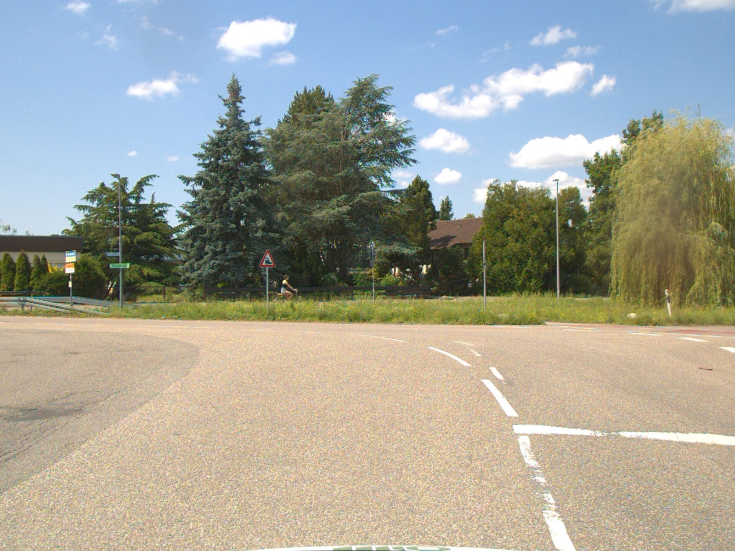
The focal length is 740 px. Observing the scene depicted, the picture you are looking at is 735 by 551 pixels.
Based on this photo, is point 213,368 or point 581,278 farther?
point 581,278

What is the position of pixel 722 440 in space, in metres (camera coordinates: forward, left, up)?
(6.94, -3.29, -1.45)

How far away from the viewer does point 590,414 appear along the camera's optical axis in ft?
26.6

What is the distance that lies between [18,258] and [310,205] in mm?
21238

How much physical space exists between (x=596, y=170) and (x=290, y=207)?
3262cm

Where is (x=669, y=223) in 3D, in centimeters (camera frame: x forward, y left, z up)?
(3481, -1406, 230)

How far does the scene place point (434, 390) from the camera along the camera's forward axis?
31.1 feet

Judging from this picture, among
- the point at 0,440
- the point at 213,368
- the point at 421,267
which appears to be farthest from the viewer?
the point at 421,267

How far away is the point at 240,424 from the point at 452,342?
919cm

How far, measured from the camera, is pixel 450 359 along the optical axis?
1283 cm

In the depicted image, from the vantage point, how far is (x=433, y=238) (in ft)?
232

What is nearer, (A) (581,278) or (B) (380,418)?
(B) (380,418)

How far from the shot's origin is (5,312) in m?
34.0

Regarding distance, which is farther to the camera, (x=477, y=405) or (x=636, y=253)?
(x=636, y=253)

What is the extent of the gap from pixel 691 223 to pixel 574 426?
31219 millimetres

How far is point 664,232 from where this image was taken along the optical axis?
35.2 meters

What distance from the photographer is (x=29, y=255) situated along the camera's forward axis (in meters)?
53.0

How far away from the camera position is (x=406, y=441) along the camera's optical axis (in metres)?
6.71

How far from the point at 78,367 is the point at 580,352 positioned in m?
8.95

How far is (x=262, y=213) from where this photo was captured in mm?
50079

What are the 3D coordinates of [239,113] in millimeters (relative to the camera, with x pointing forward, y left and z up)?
(50228, 8713, 10493)

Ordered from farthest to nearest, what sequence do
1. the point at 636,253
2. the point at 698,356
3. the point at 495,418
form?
1. the point at 636,253
2. the point at 698,356
3. the point at 495,418

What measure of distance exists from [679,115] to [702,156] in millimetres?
3267
